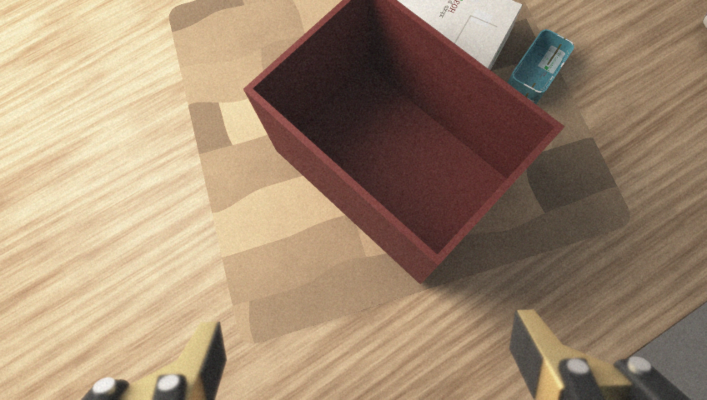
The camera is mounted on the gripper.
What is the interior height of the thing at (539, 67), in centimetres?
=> 2.7
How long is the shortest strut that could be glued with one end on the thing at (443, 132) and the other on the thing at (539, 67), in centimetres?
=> 7.5
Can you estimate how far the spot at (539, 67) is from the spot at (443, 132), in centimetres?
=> 13.5
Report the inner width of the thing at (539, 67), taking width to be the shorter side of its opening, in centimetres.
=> 3.6
